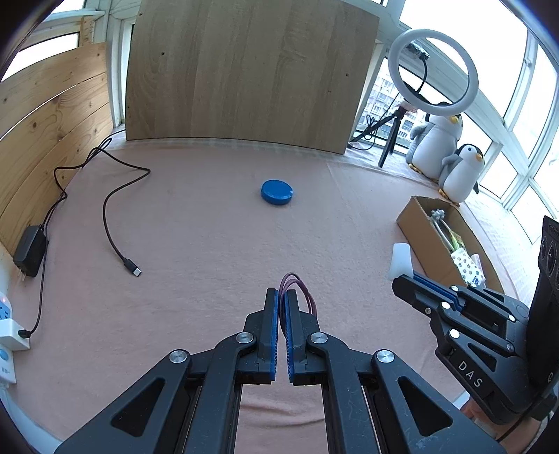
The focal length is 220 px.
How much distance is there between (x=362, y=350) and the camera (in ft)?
0.666

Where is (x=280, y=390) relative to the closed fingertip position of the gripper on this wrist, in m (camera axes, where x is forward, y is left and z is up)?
(0.032, 0.000, -0.107)

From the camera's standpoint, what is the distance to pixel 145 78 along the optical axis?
0.296m

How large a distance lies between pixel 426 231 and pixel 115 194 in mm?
513

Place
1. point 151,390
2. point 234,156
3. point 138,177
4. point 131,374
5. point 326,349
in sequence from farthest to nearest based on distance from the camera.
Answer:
1. point 234,156
2. point 138,177
3. point 131,374
4. point 326,349
5. point 151,390

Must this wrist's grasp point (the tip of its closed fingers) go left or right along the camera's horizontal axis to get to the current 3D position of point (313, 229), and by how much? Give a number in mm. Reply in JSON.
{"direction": "right", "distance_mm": 48}

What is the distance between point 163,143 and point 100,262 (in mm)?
305

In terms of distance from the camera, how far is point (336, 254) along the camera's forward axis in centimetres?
28.5

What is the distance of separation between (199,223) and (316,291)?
0.565ft

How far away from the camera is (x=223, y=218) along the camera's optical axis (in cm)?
28.5

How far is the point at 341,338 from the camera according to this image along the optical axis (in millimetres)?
209

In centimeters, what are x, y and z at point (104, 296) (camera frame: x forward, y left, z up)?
(17.3, 19.7, -6.6)

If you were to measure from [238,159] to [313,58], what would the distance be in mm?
287

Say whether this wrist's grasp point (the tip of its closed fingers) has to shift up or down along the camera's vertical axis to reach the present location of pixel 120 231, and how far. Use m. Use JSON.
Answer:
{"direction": "up", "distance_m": 0.044}

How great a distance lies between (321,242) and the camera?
29.3 cm

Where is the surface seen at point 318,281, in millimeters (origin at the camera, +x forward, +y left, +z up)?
(251, -46, -53)

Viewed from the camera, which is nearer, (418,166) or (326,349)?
(326,349)

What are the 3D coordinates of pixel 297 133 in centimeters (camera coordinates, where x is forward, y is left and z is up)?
(45.7, -4.1, 24.4)

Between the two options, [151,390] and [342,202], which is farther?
[342,202]

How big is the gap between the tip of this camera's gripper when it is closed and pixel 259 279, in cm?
11.0

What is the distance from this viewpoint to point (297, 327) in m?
0.082

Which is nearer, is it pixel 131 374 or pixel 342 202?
pixel 131 374

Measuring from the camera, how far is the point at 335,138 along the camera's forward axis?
47.6 centimetres

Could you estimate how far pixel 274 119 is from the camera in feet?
1.401

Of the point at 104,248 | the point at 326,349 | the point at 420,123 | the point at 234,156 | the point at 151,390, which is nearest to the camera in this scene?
the point at 151,390

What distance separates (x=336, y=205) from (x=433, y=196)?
0.391 meters

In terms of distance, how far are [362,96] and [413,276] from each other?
1.791 ft
